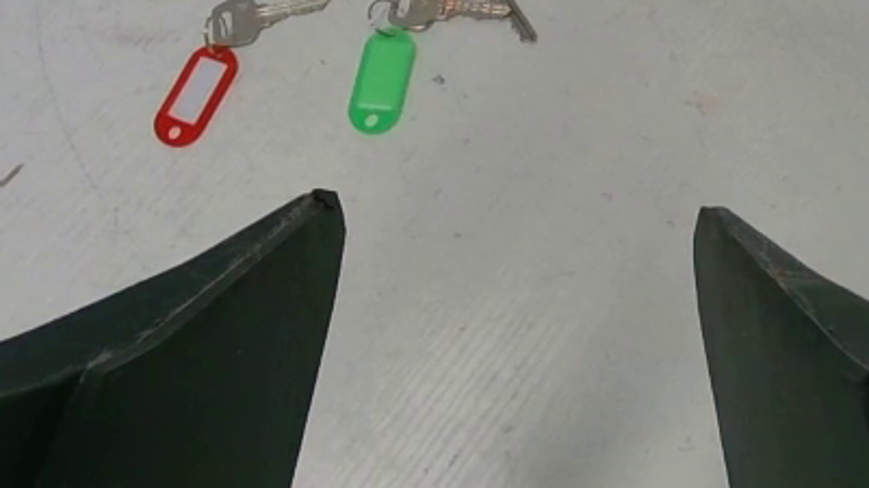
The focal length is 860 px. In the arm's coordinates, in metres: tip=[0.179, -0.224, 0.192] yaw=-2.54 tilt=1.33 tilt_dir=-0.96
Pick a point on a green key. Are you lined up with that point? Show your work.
Green key: at (388, 53)
Where the gripper would land if it went straight down: (554, 379)
Offset right in the image ≈ -0.072 m
Offset up in the image ≈ 0.134 m
Image right, in the arm's axes = (cos(yaw), sin(yaw)) = (cos(-2.54), sin(-2.54)) = (-0.824, -0.566)
Image up, in the arm's axes = (-sin(yaw), cos(yaw)) = (0.566, -0.824)
Move = offset right * image right + offset up * image up = -0.072 * (-0.824, -0.566) + 0.134 * (0.566, -0.824) = (0.135, -0.070) m
Goal = tip + move = (0.179, -0.224) + (0.135, -0.070) = (0.314, -0.294) m
Distance to move = sqrt(0.135^2 + (-0.070)^2) = 0.152 m
Lined up (within 0.02 m)? 0.152 >= 0.02, so no
